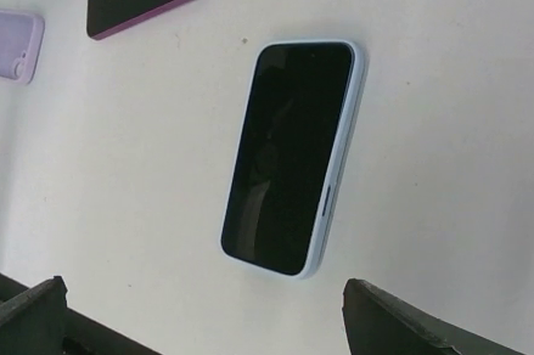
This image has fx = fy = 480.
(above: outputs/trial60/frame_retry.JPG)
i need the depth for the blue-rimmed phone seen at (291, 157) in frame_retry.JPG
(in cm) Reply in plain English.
Roughly 30.0 centimetres.

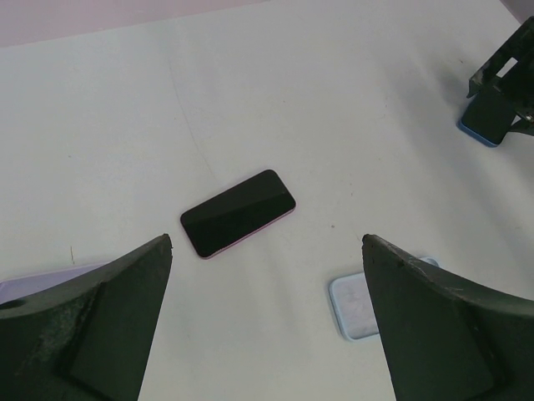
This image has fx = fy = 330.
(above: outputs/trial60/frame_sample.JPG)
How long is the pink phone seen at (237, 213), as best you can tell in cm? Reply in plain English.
14.7 centimetres end to end.

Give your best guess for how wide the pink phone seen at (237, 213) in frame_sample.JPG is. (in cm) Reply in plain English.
7.0 centimetres or so.

